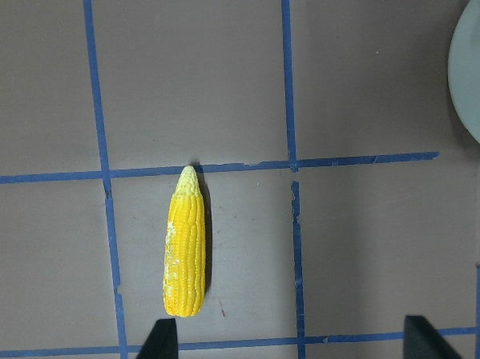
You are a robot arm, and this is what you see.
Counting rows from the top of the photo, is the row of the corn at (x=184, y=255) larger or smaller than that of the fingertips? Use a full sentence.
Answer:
The row number is smaller for the corn at (x=184, y=255).
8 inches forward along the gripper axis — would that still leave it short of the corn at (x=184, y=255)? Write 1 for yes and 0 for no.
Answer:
1
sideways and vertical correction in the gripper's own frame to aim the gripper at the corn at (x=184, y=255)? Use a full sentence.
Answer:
Move the gripper 4.0 inches to the left and 1.9 inches down.
